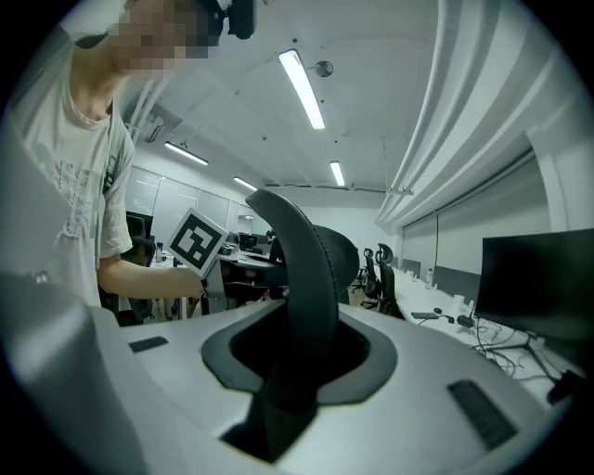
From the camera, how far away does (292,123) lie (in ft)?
7.709

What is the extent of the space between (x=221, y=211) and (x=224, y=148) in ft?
6.766

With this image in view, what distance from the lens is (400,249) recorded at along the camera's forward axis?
10.410ft

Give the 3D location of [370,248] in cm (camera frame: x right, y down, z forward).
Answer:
(223.0, 49.5, 420.8)

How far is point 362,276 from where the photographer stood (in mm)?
3249

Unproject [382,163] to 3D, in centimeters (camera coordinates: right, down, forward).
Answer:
(198.4, -167.3, 292.9)

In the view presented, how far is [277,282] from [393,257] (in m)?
3.376

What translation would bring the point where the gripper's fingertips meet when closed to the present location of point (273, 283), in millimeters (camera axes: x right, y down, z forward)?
(-37, 28, 108)

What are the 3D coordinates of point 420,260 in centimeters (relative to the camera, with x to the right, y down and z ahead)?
(216.1, 49.7, 205.9)

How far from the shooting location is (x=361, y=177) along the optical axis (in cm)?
397.1

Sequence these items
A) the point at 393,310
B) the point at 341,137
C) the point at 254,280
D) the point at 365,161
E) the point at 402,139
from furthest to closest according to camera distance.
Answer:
1. the point at 365,161
2. the point at 341,137
3. the point at 402,139
4. the point at 393,310
5. the point at 254,280

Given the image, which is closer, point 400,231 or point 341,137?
point 341,137

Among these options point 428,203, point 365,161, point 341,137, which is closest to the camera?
point 428,203

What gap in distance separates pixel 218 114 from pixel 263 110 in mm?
1004

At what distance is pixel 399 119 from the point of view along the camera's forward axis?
1577mm

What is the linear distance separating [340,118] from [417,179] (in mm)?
1668

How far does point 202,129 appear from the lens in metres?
2.516

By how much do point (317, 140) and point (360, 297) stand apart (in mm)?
3643

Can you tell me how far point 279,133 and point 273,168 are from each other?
1936 millimetres

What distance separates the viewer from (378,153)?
8.665ft

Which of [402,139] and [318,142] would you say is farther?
[318,142]

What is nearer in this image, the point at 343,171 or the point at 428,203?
the point at 428,203

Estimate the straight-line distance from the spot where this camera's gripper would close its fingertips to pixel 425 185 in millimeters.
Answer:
2185

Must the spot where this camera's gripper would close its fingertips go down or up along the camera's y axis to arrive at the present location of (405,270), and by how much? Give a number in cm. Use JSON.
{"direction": "down", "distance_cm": 61.1}

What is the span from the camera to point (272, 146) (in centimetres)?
322.8

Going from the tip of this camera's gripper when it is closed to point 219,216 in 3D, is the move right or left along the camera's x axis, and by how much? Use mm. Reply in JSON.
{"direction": "left", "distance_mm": 2780}

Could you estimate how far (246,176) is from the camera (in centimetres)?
522.1
